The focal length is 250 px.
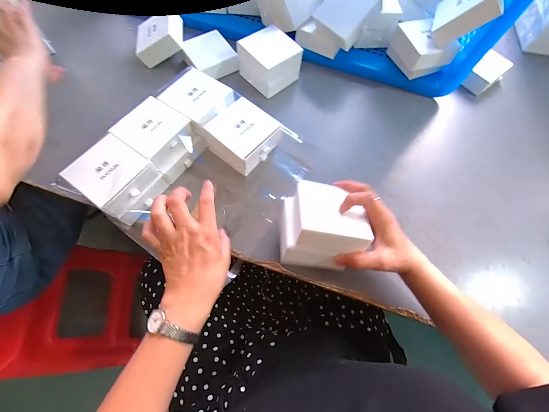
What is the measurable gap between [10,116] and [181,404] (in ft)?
1.583

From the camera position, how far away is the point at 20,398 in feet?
3.512

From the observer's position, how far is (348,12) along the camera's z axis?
47.4 centimetres

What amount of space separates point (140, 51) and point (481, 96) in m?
0.744

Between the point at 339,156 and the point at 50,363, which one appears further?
the point at 50,363

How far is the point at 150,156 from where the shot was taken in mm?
383

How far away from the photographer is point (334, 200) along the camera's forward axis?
350 millimetres

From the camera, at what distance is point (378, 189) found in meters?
0.475

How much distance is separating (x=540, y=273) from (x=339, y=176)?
36.5 centimetres

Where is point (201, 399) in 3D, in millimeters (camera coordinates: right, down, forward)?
(-120, 318, 417)

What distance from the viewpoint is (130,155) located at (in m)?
0.382

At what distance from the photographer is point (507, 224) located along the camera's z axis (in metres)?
0.447

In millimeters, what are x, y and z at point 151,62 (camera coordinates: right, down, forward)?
(-264, -308, 543)

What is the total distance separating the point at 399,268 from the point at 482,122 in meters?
0.422

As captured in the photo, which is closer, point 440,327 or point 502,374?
point 502,374

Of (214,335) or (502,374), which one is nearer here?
(502,374)

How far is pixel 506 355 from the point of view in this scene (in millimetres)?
284

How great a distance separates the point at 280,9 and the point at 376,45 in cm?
23.4

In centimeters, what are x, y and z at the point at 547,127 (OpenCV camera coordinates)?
(57.9, -16.6, 53.8)

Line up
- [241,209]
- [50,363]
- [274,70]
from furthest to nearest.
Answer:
[50,363], [274,70], [241,209]

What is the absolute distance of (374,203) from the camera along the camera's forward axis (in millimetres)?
317

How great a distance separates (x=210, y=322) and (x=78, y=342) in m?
0.521

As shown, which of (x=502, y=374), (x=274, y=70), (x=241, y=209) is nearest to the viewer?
(x=502, y=374)
